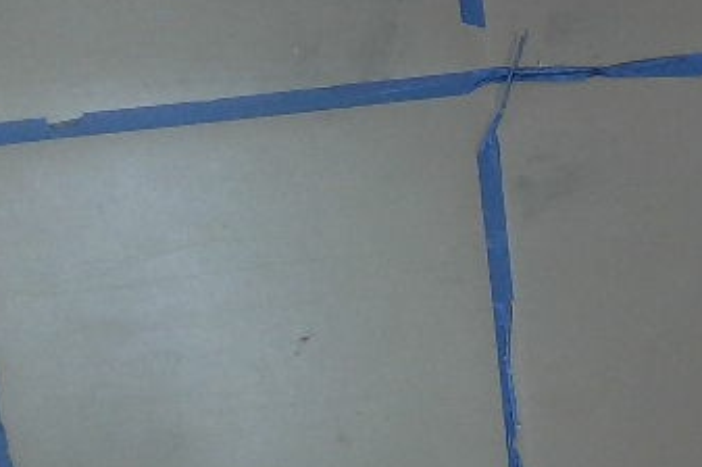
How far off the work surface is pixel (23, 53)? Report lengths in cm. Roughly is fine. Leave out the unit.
0

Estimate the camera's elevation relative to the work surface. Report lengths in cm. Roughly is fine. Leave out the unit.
42

